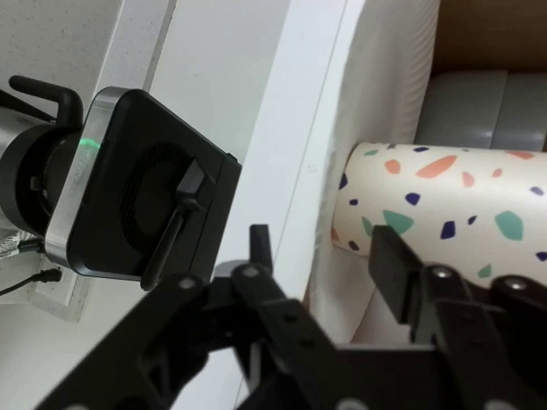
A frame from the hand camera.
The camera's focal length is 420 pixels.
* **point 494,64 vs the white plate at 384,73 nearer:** white plate at 384,73
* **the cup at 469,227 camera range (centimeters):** 17.7
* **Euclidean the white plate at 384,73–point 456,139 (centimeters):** 14.7
